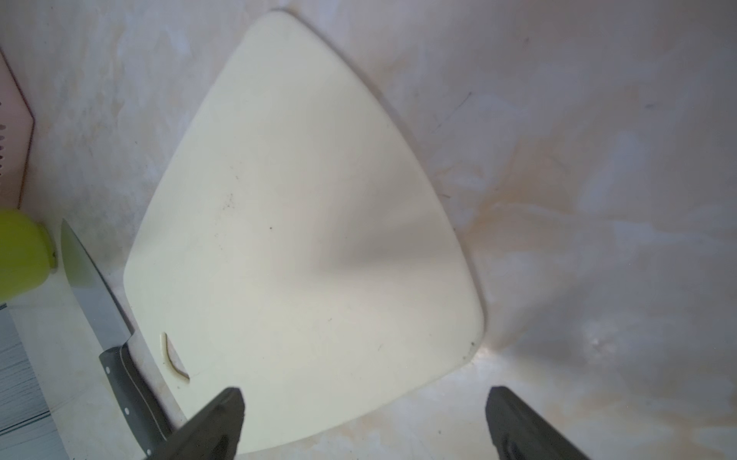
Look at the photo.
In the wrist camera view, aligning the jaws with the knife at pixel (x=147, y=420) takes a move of nine inches to the left and seven inches down.
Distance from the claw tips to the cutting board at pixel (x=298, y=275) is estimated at three inches.
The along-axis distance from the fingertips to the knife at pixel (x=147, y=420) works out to four inches.
